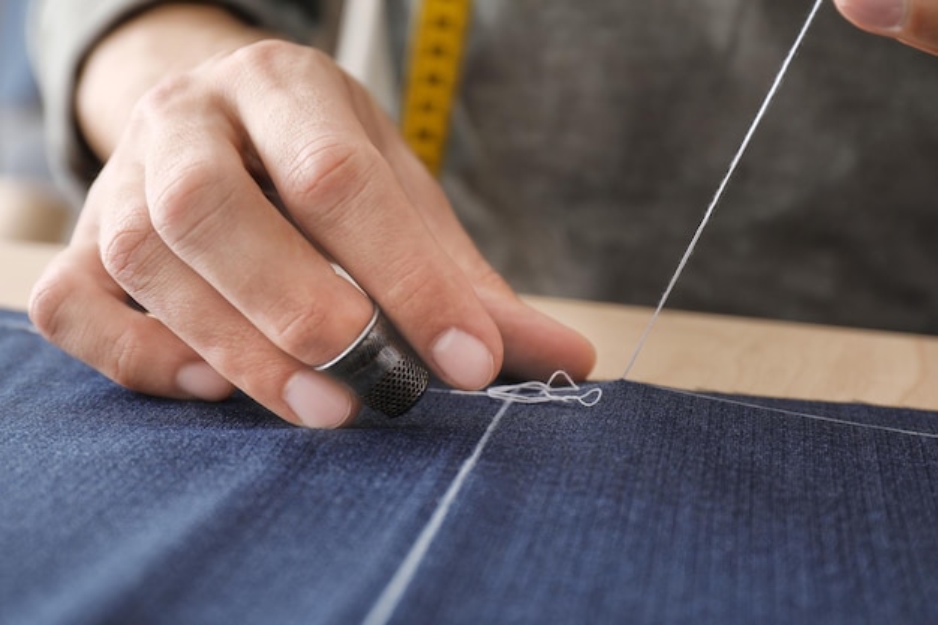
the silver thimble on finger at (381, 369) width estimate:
2 cm
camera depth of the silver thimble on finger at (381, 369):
31 cm
